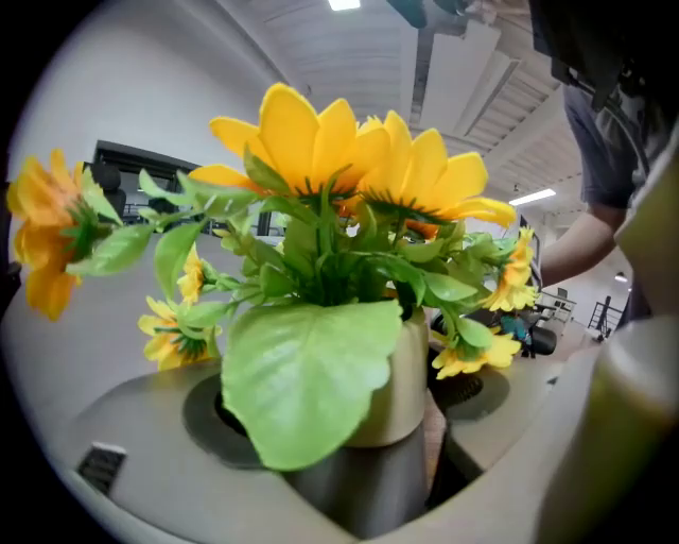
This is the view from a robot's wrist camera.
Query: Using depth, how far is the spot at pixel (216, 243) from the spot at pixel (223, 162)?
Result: 163 cm
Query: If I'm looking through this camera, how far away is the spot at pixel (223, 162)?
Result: 134 cm
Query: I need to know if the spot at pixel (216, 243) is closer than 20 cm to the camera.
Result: No
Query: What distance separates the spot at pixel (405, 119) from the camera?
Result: 172 cm
